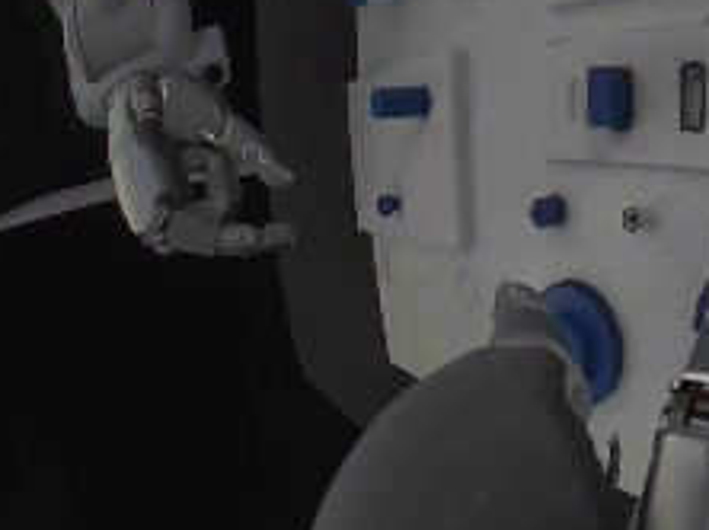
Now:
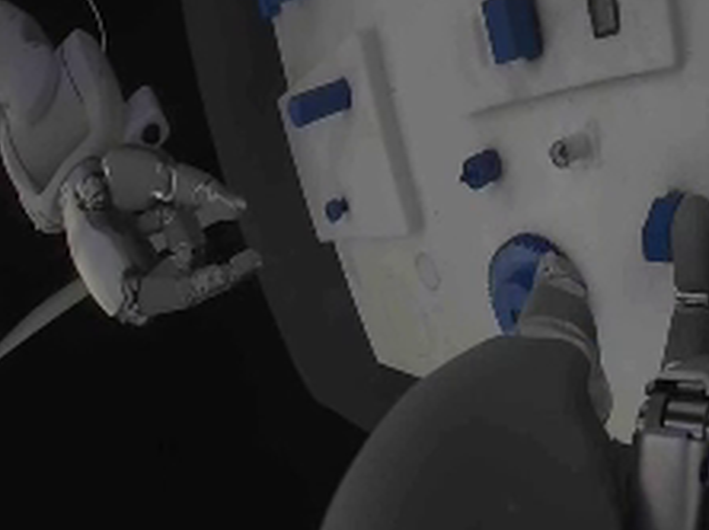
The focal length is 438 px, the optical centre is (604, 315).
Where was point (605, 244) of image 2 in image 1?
[652, 311]
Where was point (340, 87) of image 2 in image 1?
[420, 94]
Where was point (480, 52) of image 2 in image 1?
[570, 109]
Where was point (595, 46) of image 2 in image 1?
[679, 136]
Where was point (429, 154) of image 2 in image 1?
[492, 183]
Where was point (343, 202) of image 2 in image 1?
[396, 201]
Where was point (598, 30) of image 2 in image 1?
[684, 124]
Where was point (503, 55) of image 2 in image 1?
[596, 120]
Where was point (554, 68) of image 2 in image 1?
[637, 144]
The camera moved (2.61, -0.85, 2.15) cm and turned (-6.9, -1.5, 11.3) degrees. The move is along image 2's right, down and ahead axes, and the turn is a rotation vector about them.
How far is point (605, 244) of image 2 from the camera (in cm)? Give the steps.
Same point in image 1: (652, 311)
Lens distortion: too large to triangulate
Estimated depth: about 20.4 cm
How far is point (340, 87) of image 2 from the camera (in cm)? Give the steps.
Same point in image 1: (420, 94)
Lens distortion: too large to triangulate
Estimated depth: about 22.7 cm
